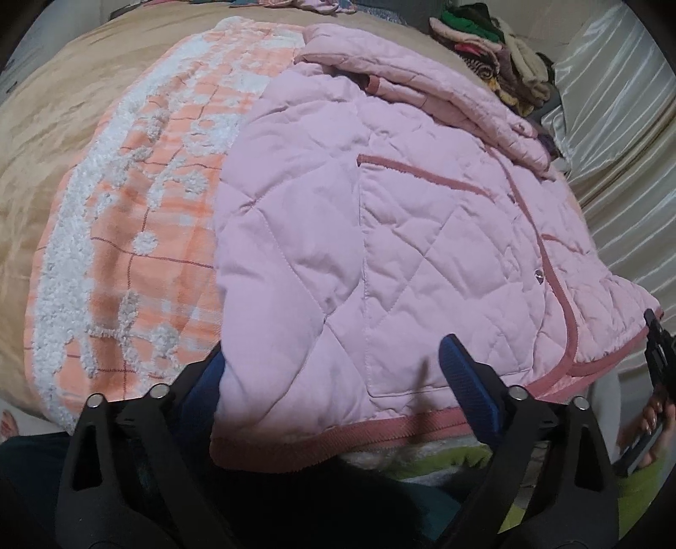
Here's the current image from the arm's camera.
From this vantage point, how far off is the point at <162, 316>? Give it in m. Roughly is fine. Looks like 0.12 m.
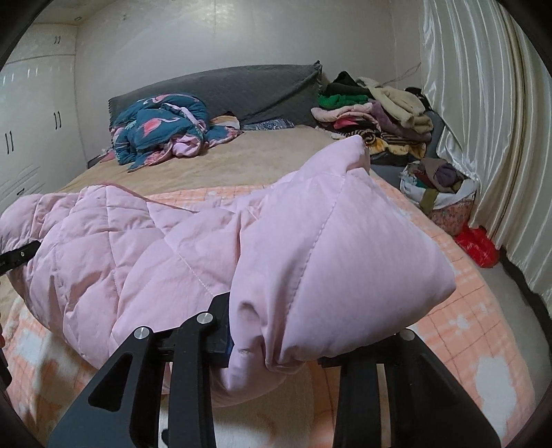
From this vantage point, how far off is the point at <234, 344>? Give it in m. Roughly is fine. Looks like 0.07 m.
